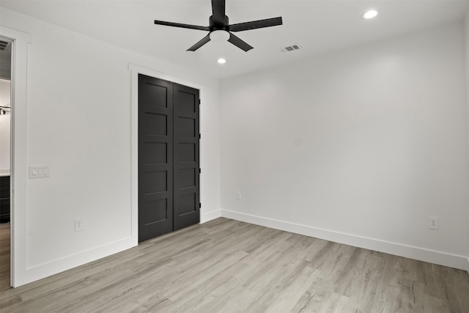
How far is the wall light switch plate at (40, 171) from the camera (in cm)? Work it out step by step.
Opposite edges: (28, 172), (49, 171)
Real span ~ 21.6 cm
Span in pixels = sqrt((49 - 28)**2 + (172 - 171)**2) = 21 px
Focal length ~ 230 px
Depth = focal length * real span / span in pixels = 230 * 21.6 / 21 = 236.6 cm
